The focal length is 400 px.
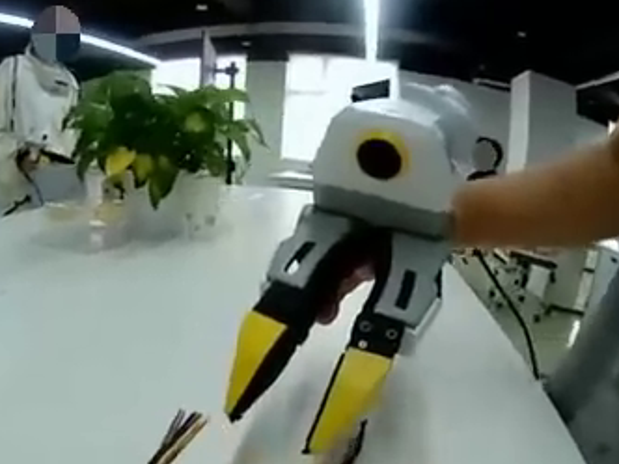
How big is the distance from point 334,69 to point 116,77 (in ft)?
17.001

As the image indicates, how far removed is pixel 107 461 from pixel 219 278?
0.333 metres

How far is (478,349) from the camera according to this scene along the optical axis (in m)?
0.361

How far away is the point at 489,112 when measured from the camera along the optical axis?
5.153 metres

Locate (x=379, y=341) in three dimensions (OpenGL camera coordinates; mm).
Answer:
(31, -46, -163)

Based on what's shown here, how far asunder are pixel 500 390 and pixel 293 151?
5.329m

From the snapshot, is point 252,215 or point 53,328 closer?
point 53,328

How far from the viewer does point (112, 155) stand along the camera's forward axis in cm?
58.4

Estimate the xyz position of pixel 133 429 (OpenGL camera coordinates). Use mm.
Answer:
(-104, -115, -195)

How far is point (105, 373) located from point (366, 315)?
0.202m

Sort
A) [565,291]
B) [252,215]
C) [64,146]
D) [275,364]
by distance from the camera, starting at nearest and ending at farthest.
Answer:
[275,364] < [252,215] < [64,146] < [565,291]

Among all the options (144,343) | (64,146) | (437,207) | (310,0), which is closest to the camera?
(437,207)

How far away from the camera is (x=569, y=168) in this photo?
0.959 ft

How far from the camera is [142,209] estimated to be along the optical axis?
0.652 m

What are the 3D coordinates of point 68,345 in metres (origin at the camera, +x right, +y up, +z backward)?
(-0.205, -0.090, -0.279)

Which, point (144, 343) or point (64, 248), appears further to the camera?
point (64, 248)

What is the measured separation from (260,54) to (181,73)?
1215 millimetres

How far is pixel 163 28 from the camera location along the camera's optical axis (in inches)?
190.45

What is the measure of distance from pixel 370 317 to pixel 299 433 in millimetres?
98

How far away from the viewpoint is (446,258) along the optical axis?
208mm

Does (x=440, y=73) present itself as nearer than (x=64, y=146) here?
No

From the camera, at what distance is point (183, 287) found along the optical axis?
0.443 meters

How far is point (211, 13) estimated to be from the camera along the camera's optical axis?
4522mm
